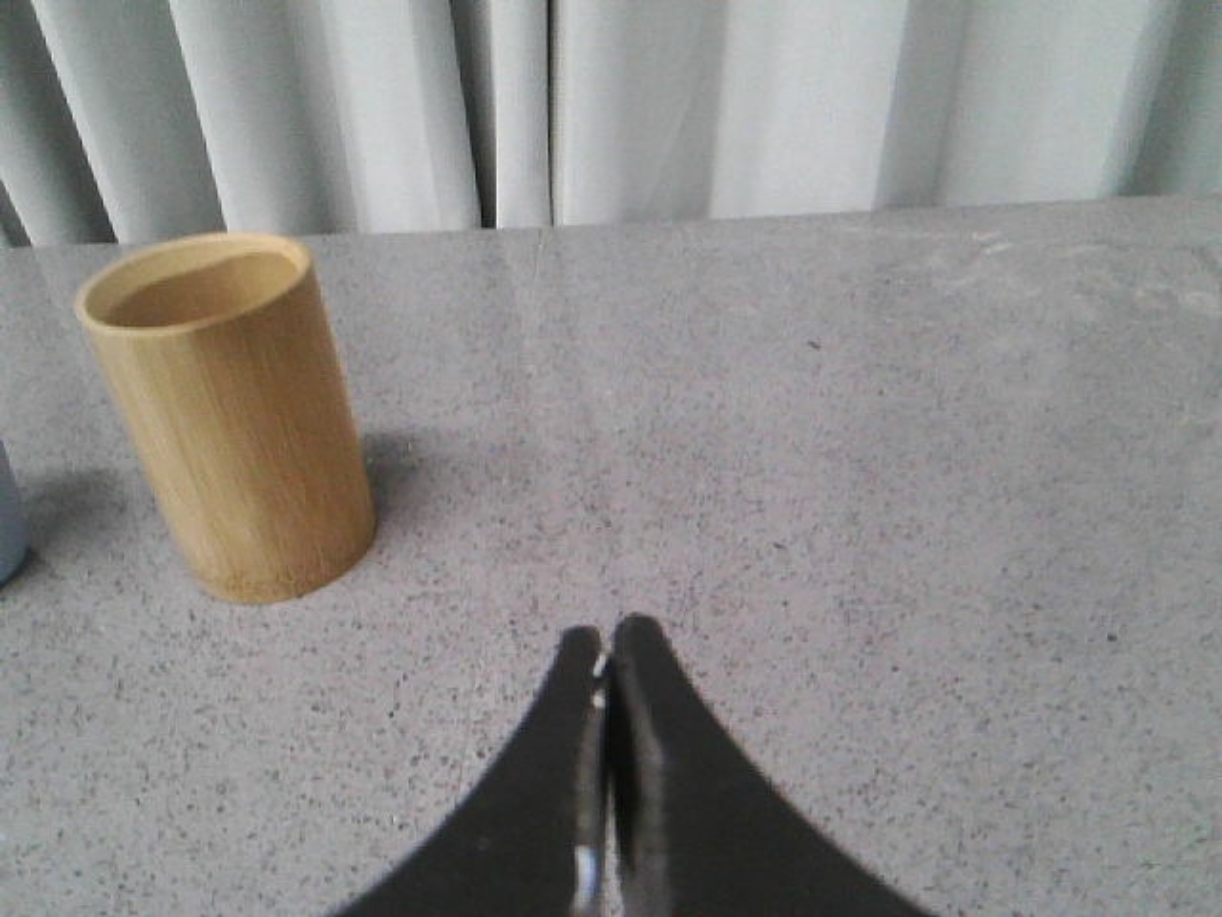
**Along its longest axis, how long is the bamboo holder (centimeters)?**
14.6 centimeters

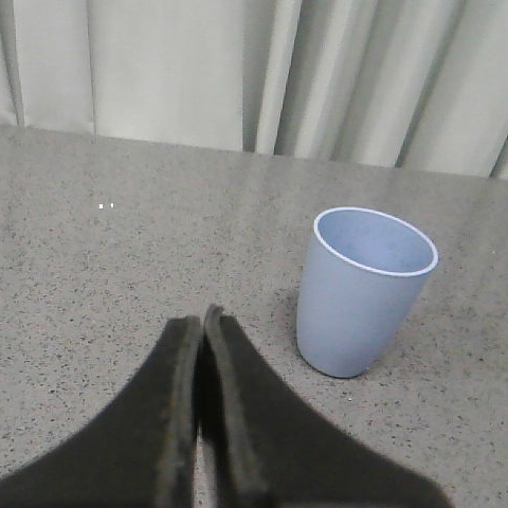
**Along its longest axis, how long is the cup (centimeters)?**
11.9 centimeters

